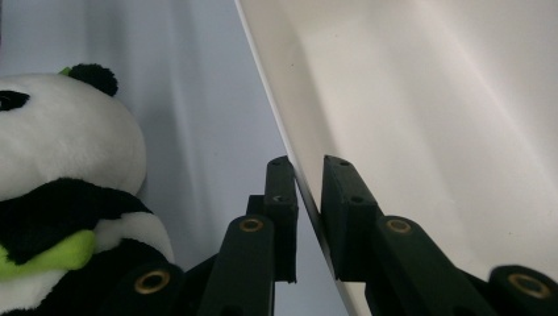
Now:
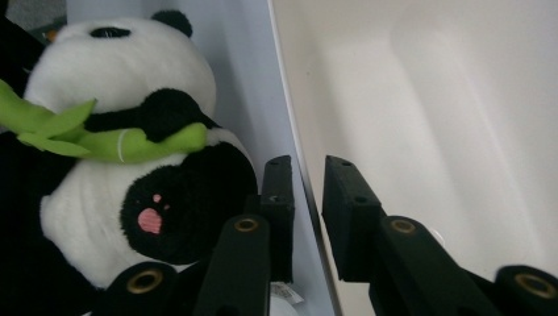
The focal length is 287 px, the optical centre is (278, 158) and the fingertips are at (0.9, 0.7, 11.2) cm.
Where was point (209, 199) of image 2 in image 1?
out of view
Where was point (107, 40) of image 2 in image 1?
out of view
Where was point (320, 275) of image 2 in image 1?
out of view
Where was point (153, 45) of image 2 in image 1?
[51, 118]
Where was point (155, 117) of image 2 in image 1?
[17, 235]
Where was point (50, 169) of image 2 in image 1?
out of view
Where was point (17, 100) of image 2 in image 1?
out of view
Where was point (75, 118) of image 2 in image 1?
out of view
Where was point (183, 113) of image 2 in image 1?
[59, 226]
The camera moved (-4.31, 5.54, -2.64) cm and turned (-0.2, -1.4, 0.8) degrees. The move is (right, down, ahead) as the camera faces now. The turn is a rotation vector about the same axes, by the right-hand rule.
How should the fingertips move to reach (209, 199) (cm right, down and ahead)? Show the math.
In image 1: out of view, so can't triangulate
Depth by eye ≈ 13.4 cm
Right of the camera = (x - centre x) · depth / focal length = (209 - 278) · 13.4 / 287 = -3.2 cm
Down from the camera = (y - centre y) · depth / focal length = (199 - 158) · 13.4 / 287 = 1.9 cm
Offset = (right, down, depth) - fingertips = (-3.2, 1.9, 13.4) - (0.9, 0.7, 11.2) = (-4.1, 1.2, 2.2) cm
If I closed now, would that point be between the fingertips? no
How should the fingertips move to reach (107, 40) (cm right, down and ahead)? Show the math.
In image 1: out of view, so can't triangulate
Depth by eye ≈ 18.8 cm
Right of the camera ≈ -11.4 cm
Down from the camera ≈ -7.8 cm
Offset = (right, down, depth) - fingertips = (-11.4, -7.8, 18.8) - (0.9, 0.7, 11.2) = (-12.3, -8.5, 7.6) cm
If I closed now, would that point be between the fingertips? no
